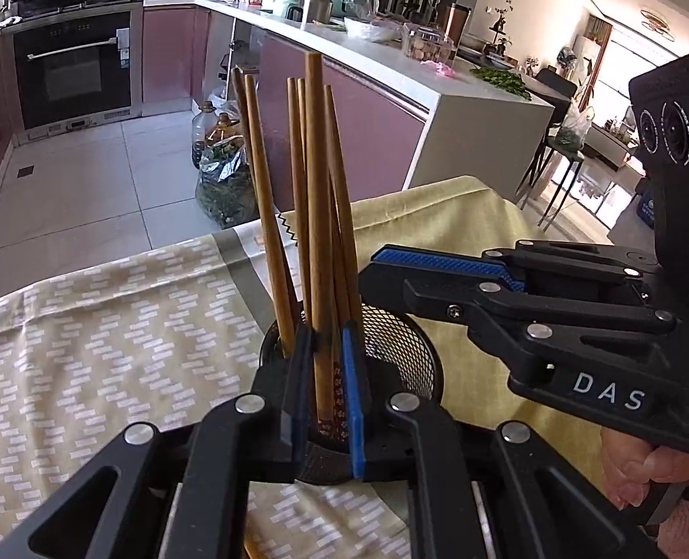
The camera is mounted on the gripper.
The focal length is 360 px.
Prompt: Which is farther from the spot the photo was taken from, pixel (219, 170) or pixel (596, 344)?
Response: Pixel (219, 170)

Prompt: need distance pixel (529, 114) to pixel (44, 212)
I need it in mm.
Response: 1924 mm

Prompt: How far is pixel (29, 234) from pixel (596, 344)? I need it in mm.
Response: 1740 mm

Prompt: Say which is more distant from the camera: pixel (243, 350) or pixel (44, 212).
Response: Pixel (44, 212)

